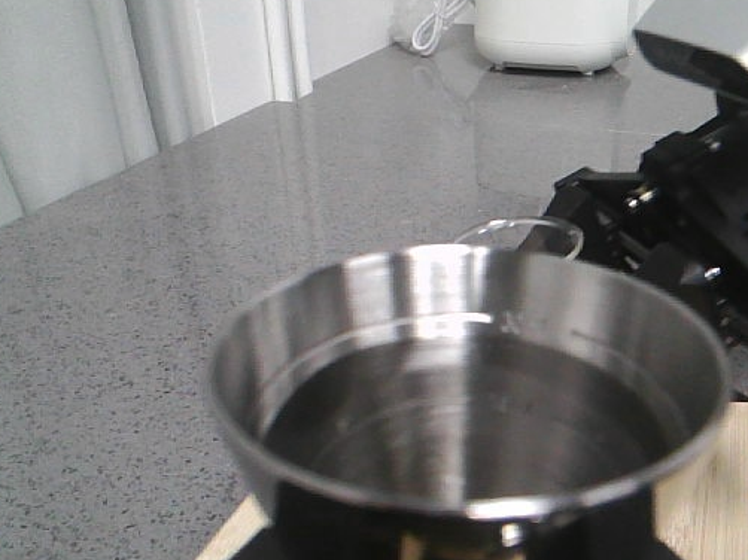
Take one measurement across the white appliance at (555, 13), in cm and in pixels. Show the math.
Physical size ≈ 20.3 cm
Edge pixels: (477, 13), (632, 13)
Size in pixels = 632 - 477 = 155 px
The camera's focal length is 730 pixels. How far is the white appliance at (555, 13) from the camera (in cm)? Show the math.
Distance = focal length * physical size / size in pixels = 730 * 20.3 / 155 = 95.6 cm
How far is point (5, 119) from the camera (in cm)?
54.6
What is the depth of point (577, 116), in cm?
80.7
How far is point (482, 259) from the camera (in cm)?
10.3
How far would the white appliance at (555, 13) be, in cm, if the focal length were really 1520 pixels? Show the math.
Distance = focal length * physical size / size in pixels = 1520 * 20.3 / 155 = 199.1 cm
